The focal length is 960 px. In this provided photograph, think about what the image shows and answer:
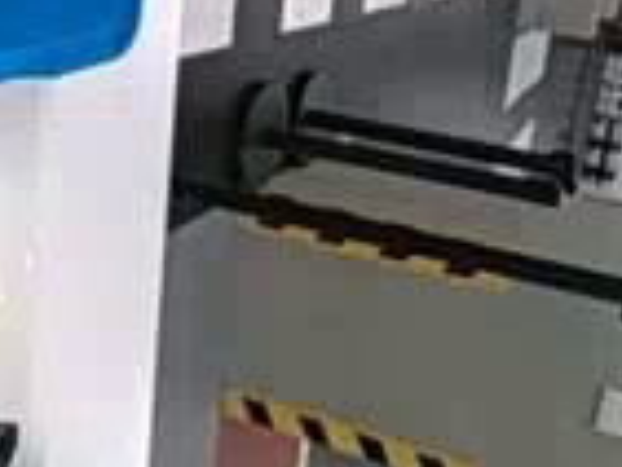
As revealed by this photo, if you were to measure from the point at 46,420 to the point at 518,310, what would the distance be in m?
2.073

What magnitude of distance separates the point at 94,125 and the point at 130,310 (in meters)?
0.163

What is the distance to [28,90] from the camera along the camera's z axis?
0.539 m

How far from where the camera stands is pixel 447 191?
9.672 feet

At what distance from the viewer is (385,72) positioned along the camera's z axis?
12.636ft

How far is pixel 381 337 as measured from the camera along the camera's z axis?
2.752 meters

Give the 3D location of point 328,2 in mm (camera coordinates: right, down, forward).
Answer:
(60, -755, 3050)

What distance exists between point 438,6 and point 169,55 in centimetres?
391.9

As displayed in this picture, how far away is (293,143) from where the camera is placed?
2706mm

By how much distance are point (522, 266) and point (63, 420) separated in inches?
48.47

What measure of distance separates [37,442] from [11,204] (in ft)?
0.586

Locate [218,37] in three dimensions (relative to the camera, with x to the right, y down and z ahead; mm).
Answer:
(-233, -505, 2423)

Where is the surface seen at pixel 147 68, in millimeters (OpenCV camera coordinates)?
(-111, -115, 655)

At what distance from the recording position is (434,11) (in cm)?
437.2

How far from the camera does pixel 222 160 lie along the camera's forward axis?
8.653 feet

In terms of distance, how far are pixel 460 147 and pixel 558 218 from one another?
1.314 feet

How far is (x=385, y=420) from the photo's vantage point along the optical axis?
2.805 metres

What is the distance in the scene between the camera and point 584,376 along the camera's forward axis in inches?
100.94
